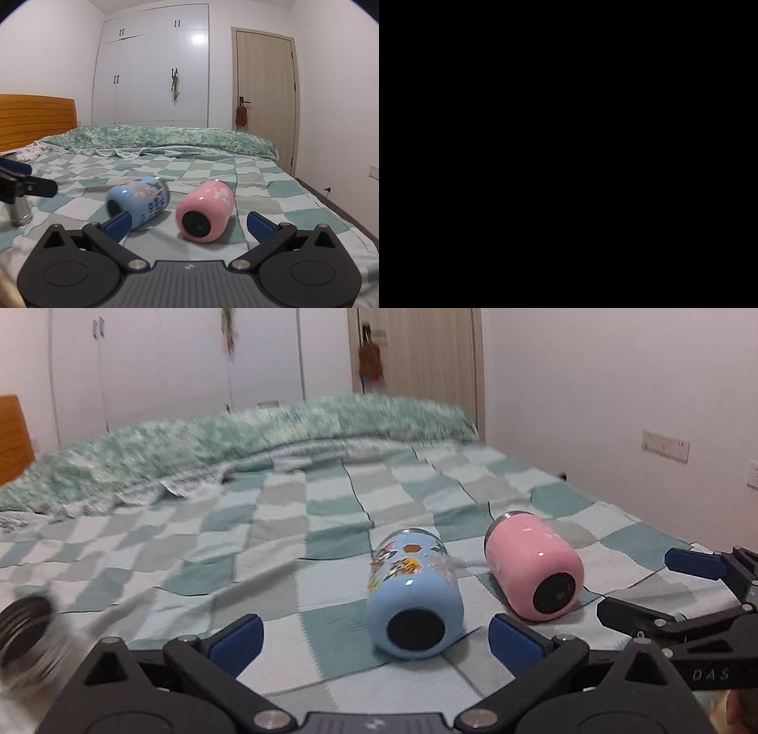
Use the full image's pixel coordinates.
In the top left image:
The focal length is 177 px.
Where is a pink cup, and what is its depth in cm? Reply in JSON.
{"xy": [206, 211], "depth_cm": 24.6}
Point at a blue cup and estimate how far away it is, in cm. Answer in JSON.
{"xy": [140, 201], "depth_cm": 27.9}
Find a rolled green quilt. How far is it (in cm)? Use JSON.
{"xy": [154, 137], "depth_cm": 105.9}
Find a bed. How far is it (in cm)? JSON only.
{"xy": [272, 190], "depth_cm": 47.4}
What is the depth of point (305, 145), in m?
1.92
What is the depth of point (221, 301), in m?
0.04
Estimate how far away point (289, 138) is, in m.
2.07
